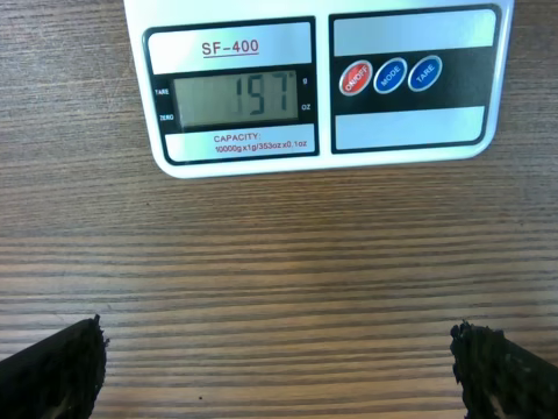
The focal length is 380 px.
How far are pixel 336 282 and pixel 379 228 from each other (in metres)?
0.037

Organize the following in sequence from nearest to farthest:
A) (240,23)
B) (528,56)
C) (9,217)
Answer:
1. (240,23)
2. (528,56)
3. (9,217)

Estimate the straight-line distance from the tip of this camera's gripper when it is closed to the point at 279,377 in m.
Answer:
0.138

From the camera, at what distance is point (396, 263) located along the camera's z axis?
0.198m

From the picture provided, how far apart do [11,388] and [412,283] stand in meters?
0.180

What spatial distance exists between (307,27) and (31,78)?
128mm

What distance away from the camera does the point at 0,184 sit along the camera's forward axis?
18.8 cm

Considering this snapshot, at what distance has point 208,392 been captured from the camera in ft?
0.725

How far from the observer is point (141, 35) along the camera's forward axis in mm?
149

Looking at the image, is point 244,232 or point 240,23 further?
point 244,232

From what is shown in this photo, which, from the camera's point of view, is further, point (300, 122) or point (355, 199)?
point (355, 199)

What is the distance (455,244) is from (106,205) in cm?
18.0

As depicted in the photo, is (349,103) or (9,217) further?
(9,217)

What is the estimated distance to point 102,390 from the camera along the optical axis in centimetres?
22.2

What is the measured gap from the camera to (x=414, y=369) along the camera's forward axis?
0.215 m

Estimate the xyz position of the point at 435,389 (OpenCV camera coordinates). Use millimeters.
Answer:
(93, 106, 219)

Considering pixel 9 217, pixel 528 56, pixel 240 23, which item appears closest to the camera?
pixel 240 23

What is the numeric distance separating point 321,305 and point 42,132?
16.4 cm

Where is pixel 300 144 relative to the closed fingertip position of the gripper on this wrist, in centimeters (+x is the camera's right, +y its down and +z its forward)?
(0.8, -6.2, 7.0)

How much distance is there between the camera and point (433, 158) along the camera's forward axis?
0.167 meters

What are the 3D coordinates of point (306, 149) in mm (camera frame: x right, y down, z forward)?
(12, -26, 166)

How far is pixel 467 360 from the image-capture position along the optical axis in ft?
0.311

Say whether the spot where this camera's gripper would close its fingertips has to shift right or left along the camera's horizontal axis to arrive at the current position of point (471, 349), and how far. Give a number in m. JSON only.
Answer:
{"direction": "right", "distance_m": 0.047}

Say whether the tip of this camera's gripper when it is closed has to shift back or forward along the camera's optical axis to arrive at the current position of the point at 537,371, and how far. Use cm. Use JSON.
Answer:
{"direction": "back", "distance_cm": 2.6}

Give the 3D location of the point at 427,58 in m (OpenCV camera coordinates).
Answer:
(0.060, -0.061, 0.151)

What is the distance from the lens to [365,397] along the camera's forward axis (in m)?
0.221

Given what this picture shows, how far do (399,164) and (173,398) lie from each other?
7.25 inches
